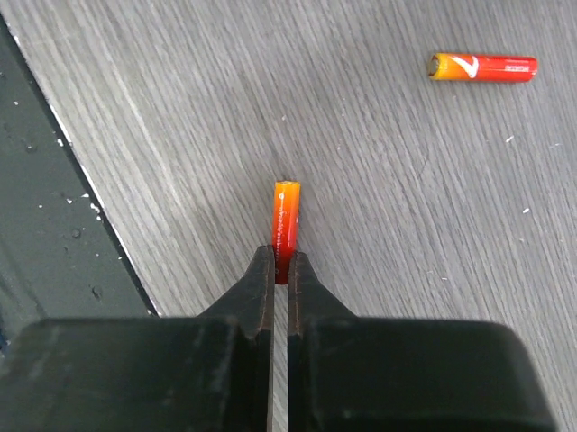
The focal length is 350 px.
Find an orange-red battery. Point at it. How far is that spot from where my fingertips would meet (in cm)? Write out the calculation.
Where the fingertips would meet: at (283, 258), depth ≈ 14.9 cm
Orange-red battery: at (445, 65), depth ≈ 14.0 cm
Forward = object depth - fingertip depth = 14.0 - 14.9 = -0.9 cm
Right of the fingertips ≈ 6.5 cm
Down from the fingertips ≈ -7.8 cm
Total distance = sqrt(forward^2 + right^2 + down^2) = sqrt((-0.9)^2 + 6.5^2 + (-7.8)^2) = 10.2 cm
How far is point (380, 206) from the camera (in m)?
0.155
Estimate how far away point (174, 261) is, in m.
0.149
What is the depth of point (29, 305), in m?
0.145
